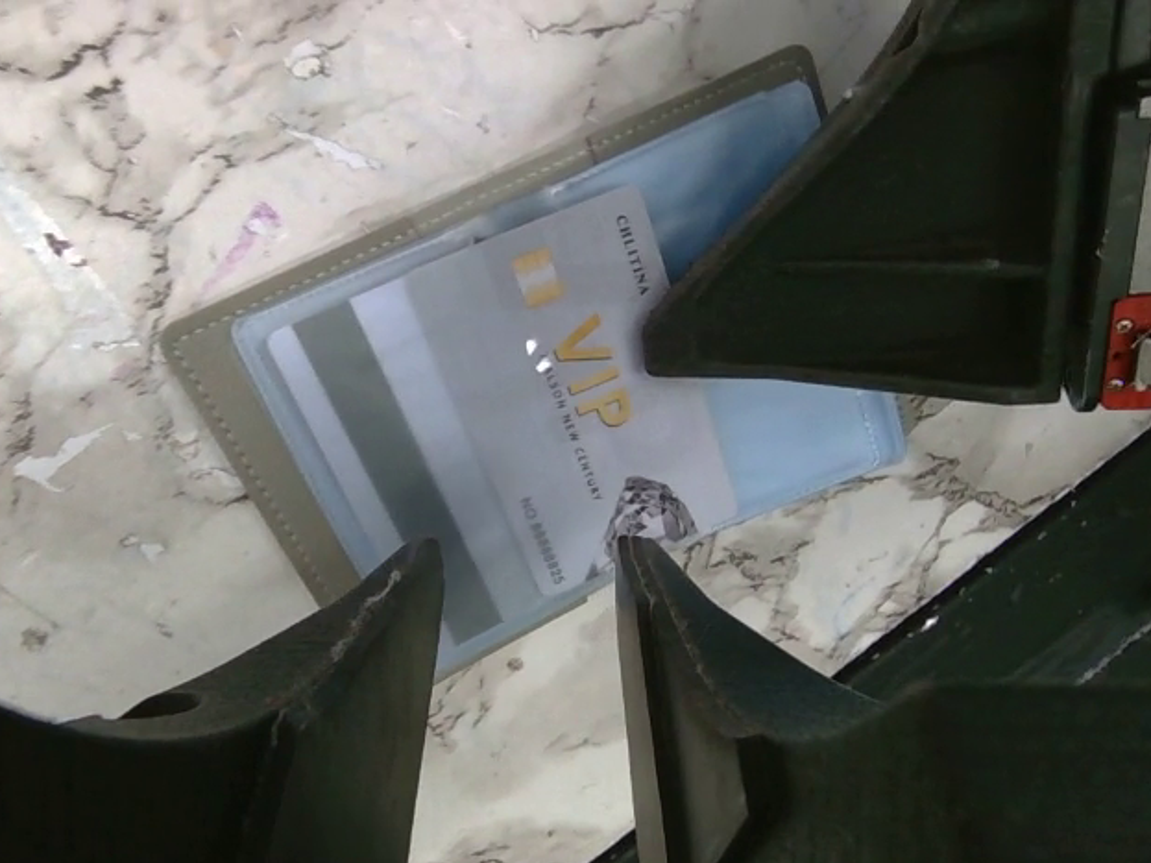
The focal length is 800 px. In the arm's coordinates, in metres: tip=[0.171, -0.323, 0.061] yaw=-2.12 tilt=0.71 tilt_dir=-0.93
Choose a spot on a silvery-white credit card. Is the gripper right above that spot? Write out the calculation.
Silvery-white credit card: at (512, 448)
Spot straight below the gripper: (484, 496)
Error right in the picture ≈ 0.006 m
Error up in the picture ≈ 0.011 m
Picture right, in the arm's axes = (cos(yaw), sin(yaw)) = (cos(-2.12), sin(-2.12)) = (-0.522, -0.853)
Picture up, in the arm's axes = (-sin(yaw), cos(yaw)) = (0.853, -0.522)
Move = error right × picture right + error up × picture up = 0.006 × (-0.522, -0.853) + 0.011 × (0.853, -0.522) = (0.006, -0.011) m
New position = tip + move = (0.171, -0.323) + (0.006, -0.011) = (0.177, -0.334) m
Distance to move = √(0.006² + (-0.011)²) = 0.013 m
Lined up (within 0.02 m)? 0.013 < 0.02, so yes
